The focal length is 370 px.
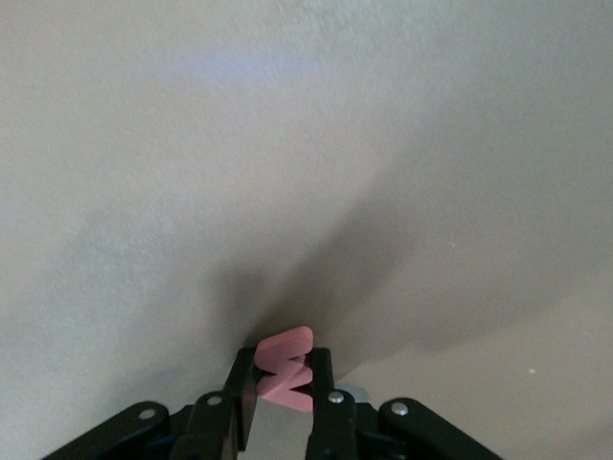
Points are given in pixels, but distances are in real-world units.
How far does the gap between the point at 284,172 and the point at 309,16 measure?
0.054 metres

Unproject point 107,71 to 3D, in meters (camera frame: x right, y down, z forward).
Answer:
(-0.070, -0.056, 0.128)

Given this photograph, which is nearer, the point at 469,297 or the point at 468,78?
the point at 468,78

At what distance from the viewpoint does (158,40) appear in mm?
126

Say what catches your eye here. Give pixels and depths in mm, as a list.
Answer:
- pink w-shaped letter (288, 343): 146 mm

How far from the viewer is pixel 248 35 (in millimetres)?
127

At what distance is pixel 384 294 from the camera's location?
0.153m

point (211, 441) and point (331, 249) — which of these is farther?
point (331, 249)

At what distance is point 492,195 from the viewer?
0.473ft

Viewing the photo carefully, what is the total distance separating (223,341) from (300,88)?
0.106 meters

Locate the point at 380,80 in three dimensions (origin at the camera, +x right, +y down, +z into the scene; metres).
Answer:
(0.026, -0.054, 0.132)

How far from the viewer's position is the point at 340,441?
89 millimetres

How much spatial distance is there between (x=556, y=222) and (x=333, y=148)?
95 mm

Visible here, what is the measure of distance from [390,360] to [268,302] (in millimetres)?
60

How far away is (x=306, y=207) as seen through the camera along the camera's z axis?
0.143m

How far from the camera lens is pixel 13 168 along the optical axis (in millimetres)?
136

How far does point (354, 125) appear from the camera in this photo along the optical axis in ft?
0.445

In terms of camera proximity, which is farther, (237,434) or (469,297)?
(469,297)
